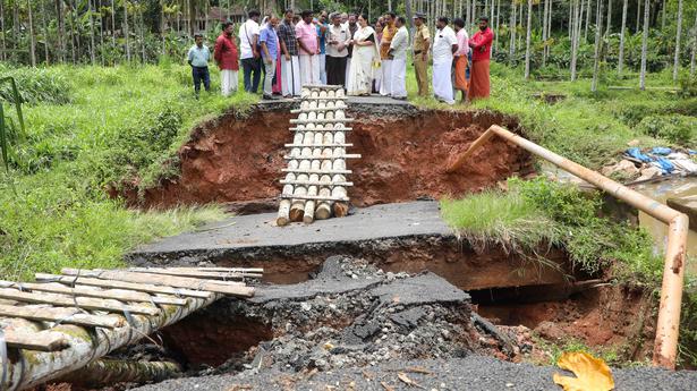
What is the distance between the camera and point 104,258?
6.00 metres

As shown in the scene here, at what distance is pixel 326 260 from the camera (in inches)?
241

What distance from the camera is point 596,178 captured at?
5.38m

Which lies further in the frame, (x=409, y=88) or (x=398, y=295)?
(x=409, y=88)

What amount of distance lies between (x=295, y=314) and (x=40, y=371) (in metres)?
2.28

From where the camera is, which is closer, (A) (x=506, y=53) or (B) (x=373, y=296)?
(B) (x=373, y=296)

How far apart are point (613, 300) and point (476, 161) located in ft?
13.9

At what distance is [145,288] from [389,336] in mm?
1820

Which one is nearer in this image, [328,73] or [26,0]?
[328,73]

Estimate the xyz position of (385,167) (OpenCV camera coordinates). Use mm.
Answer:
(606, -459, 9922)

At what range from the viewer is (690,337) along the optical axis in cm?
496

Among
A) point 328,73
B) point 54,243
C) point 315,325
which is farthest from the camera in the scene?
point 328,73

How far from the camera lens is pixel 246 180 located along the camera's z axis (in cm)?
983

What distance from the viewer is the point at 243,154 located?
9891 mm

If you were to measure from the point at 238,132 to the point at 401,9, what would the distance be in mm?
22029

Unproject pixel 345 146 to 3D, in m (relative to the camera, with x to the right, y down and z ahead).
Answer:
(-0.05, -0.69, 8.69)

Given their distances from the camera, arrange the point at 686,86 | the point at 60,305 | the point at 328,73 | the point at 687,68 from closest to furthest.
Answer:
the point at 60,305, the point at 328,73, the point at 686,86, the point at 687,68

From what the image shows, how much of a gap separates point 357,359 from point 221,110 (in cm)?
645

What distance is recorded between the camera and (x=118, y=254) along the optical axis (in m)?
6.26

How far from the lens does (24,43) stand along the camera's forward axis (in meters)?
21.1

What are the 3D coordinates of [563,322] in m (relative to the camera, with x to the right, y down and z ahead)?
(2.21, 1.30, 6.30)

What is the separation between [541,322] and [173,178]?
18.3ft

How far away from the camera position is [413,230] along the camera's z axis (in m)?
6.43
